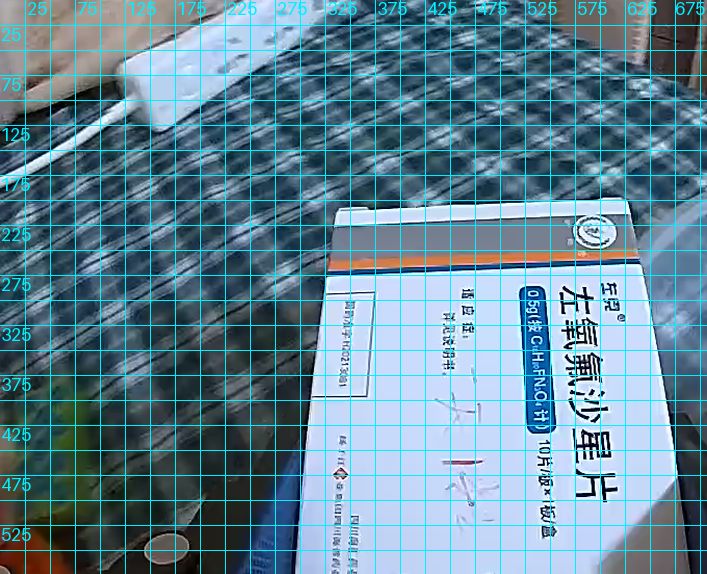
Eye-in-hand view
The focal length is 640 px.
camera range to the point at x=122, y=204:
34.3 centimetres
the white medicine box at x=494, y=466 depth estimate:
9.7 centimetres
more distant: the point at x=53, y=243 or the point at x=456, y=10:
The point at x=456, y=10
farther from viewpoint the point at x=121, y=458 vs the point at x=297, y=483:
The point at x=121, y=458
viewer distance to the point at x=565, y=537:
8.9 centimetres
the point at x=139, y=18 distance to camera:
36.6 centimetres
